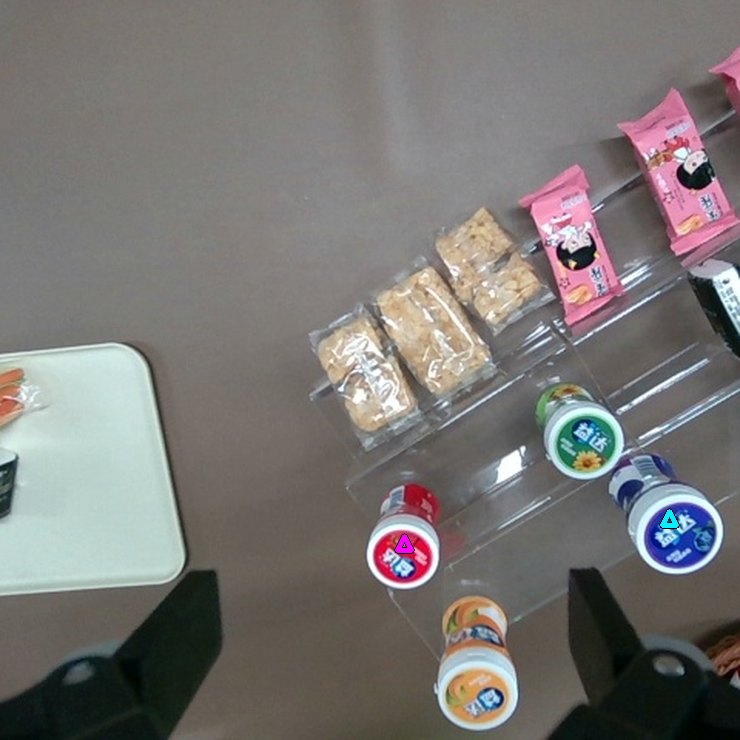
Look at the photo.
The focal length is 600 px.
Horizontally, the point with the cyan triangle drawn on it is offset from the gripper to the right.
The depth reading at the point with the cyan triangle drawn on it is 14.4 inches.
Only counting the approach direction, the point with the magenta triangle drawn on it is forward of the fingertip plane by 11.0 inches.
